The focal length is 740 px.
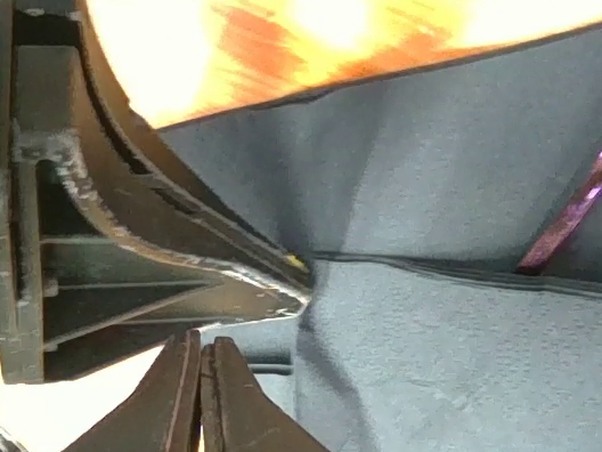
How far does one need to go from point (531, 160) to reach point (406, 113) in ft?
0.102

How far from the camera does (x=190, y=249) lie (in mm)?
163

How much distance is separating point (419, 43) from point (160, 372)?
0.103m

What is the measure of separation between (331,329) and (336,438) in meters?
0.039

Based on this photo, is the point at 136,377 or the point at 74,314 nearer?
the point at 74,314

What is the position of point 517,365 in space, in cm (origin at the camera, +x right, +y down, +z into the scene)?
(5.4, 3.6, 19.3)

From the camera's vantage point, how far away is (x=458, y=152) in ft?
0.597

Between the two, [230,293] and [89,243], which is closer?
[89,243]

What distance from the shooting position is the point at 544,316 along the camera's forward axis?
0.605ft

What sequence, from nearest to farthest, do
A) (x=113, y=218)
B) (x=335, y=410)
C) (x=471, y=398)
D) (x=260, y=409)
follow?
(x=260, y=409) → (x=113, y=218) → (x=471, y=398) → (x=335, y=410)

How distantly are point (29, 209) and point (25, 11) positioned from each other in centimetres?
3.4

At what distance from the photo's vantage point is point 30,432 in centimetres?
36.6

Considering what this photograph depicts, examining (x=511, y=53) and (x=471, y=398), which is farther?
(x=471, y=398)

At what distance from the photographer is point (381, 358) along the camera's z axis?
0.215 m

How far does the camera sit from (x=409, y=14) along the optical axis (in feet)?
0.578

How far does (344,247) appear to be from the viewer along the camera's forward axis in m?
0.210

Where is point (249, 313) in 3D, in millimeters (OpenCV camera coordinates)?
(-15, 25, 208)

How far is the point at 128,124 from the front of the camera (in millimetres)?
156

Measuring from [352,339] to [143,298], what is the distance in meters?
0.069

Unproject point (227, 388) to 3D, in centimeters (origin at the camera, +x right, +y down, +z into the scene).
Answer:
(-1.1, 2.5, 10.9)

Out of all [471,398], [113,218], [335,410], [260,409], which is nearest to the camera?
[260,409]

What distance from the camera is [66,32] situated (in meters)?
0.128

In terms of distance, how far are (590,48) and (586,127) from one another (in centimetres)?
1.6
